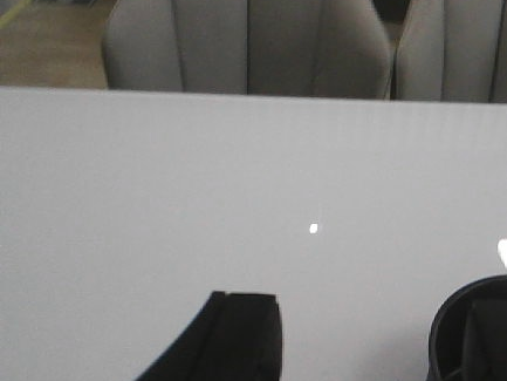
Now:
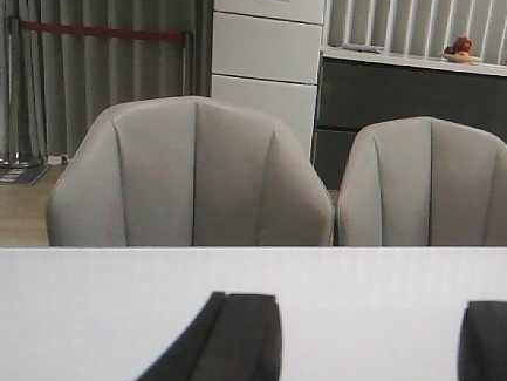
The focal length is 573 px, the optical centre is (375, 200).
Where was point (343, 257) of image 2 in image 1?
[398, 112]
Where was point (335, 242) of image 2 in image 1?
[392, 89]
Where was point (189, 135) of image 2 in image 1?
out of view
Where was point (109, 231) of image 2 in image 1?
[164, 70]
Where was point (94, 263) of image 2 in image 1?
[152, 107]
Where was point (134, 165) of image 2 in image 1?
out of view
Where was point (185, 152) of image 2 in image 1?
out of view
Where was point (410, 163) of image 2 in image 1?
[479, 3]
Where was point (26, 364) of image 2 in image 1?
[94, 210]
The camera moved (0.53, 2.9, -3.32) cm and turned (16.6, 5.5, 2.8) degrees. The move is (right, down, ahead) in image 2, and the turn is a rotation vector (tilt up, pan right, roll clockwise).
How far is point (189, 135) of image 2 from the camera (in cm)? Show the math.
Same point in image 1: out of view, so can't triangulate
Depth by eye ~ 111.8 cm
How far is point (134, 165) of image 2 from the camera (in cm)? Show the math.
Same point in image 1: out of view, so can't triangulate
Depth by eye ~ 105.0 cm
